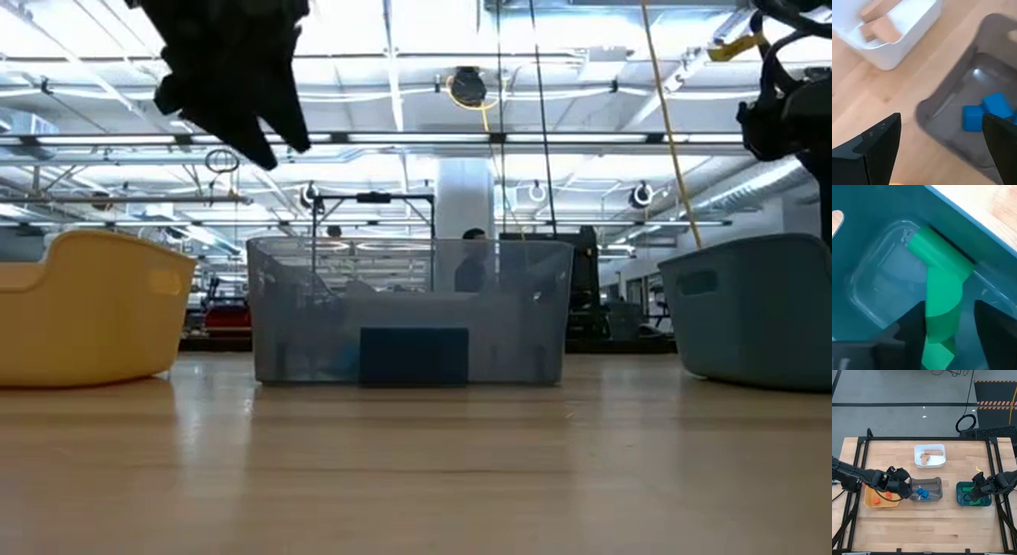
Euclidean distance, fingertips → the green block at pixel (943, 306)? Use centimeters. 2.9 cm
